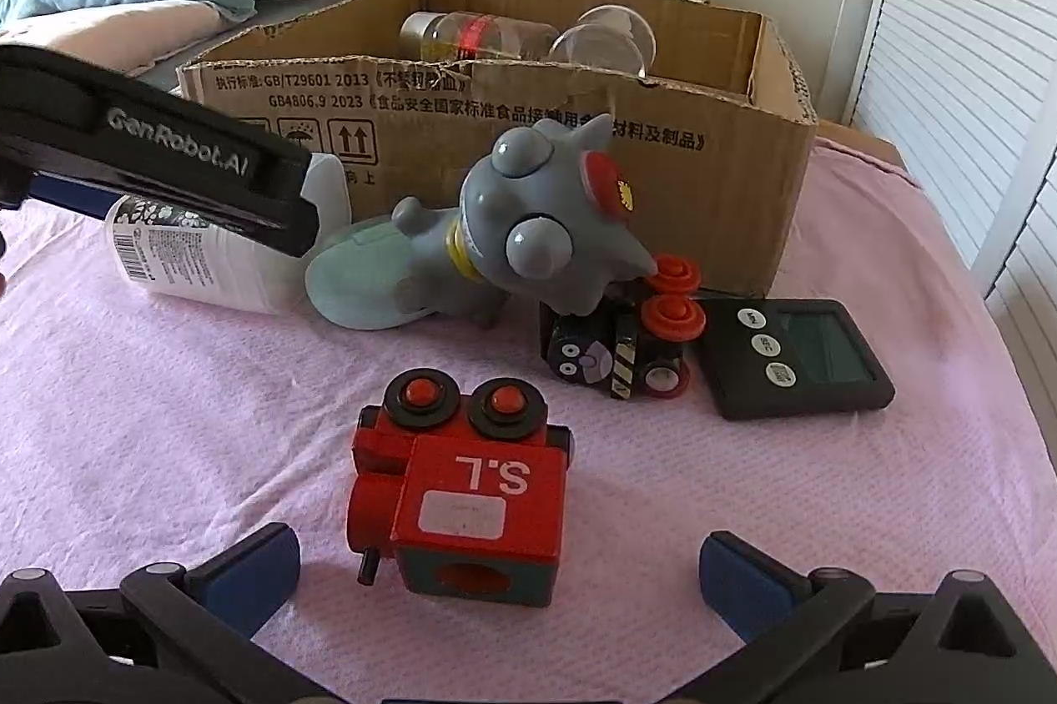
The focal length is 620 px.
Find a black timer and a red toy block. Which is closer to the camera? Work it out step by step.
Black timer: at (770, 357), depth ≈ 19.5 cm
Red toy block: at (460, 485), depth ≈ 13.5 cm
Comparison: 13.5 < 19.5
Closer to the camera: red toy block
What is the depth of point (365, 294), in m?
0.200
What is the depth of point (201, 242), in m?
0.191
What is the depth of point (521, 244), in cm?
15.7
